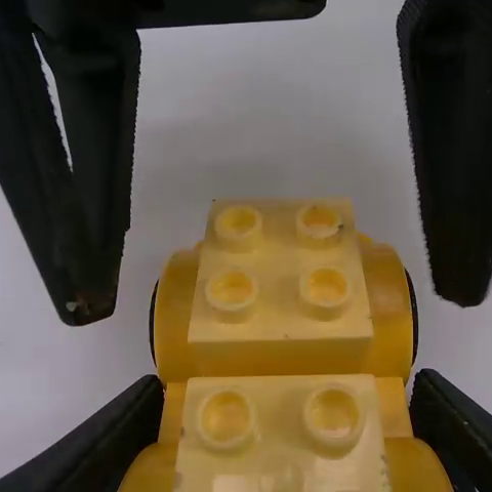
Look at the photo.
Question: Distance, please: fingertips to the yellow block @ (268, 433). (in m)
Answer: The fingertips are 0.035 m from the yellow block @ (268, 433).

